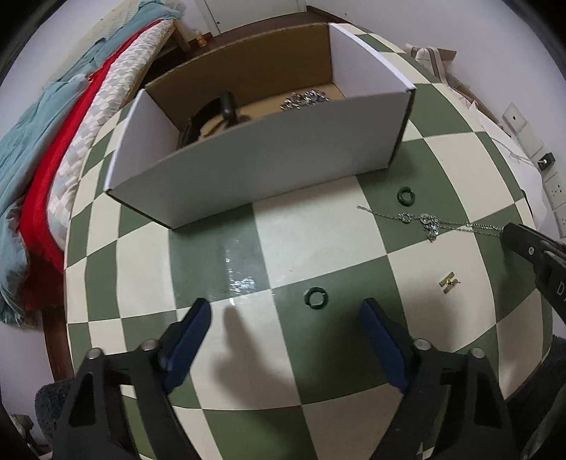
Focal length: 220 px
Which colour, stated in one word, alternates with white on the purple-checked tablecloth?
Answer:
Green
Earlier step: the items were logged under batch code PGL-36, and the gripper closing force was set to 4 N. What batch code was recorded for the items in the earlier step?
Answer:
The recorded batch code was PGL-36.
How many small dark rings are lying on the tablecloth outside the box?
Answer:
There are two small dark rings on the tablecloth.
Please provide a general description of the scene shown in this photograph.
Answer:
An open box containing a black object and a silver-coloured chain rests on a table covered with a checked cloth. Small metallic items, including dark rings, a fine chain and a gold-coloured piece, lie on the cloth in front of it. Black gripper parts are visible at the lower edge, and folded fabrics appear at the left.
From the camera, how far is the white cardboard box near x=261, y=155? Measure in cm.
Answer:
10.6
